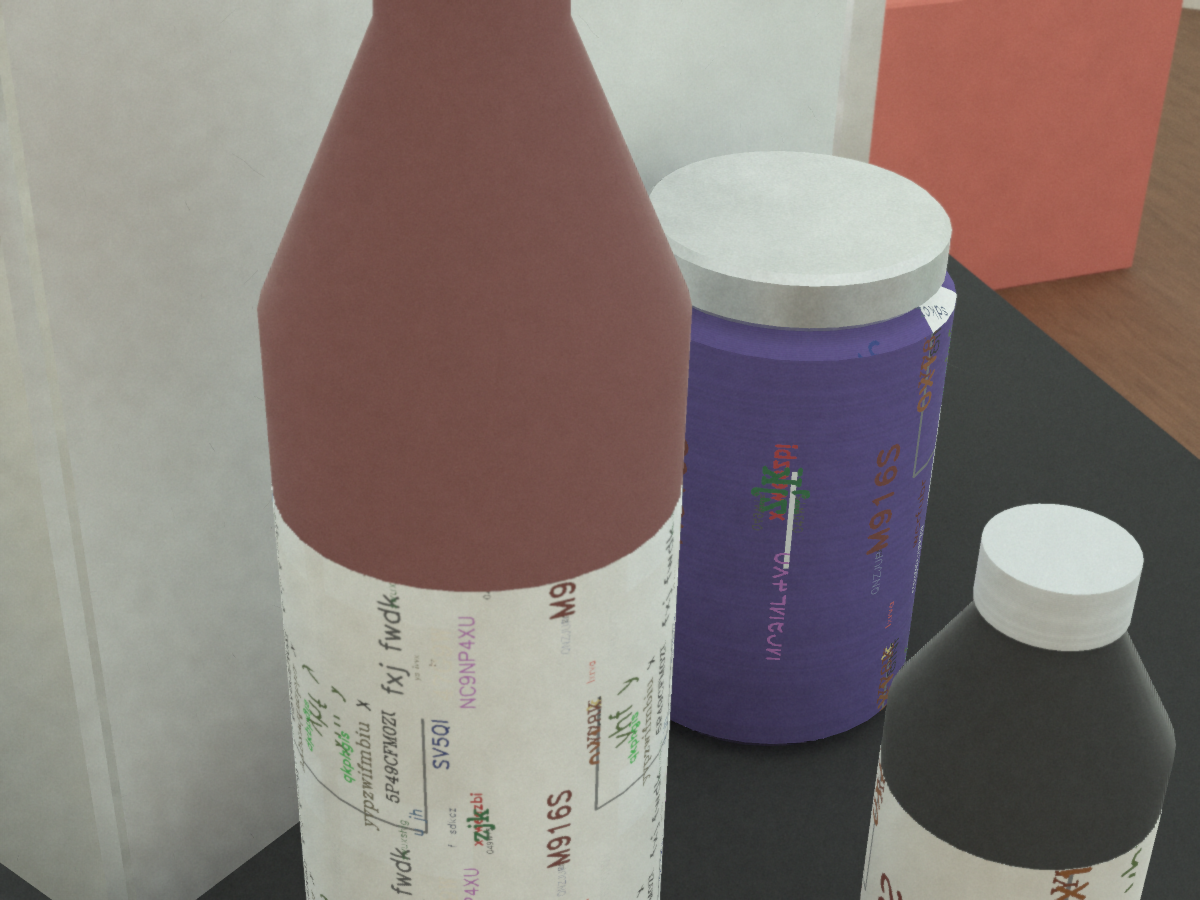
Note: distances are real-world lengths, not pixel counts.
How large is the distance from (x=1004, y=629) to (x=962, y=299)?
408 millimetres

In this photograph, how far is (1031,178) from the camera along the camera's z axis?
227.6 cm

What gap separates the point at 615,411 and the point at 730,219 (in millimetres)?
163

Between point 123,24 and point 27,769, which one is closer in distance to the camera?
point 123,24

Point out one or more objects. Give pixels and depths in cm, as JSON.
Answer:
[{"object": "jar", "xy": [802, 436], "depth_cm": 44.7}]

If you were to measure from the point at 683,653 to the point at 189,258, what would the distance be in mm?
182

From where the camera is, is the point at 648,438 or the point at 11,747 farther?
the point at 11,747

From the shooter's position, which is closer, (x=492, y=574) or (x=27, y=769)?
(x=492, y=574)

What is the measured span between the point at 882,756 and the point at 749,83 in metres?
0.229

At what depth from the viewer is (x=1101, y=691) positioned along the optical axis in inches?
13.70

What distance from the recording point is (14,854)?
1.493ft

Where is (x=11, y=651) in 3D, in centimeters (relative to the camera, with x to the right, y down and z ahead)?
(-13.1, 4.5, 41.0)

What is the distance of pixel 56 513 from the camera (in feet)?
1.238

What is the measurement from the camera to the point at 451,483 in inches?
11.81

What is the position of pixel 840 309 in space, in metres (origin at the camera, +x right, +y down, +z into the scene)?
(0.056, -0.033, 0.433)

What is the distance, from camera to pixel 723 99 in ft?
1.718

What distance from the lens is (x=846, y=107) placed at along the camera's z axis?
6.574 ft

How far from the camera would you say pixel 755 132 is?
544 mm
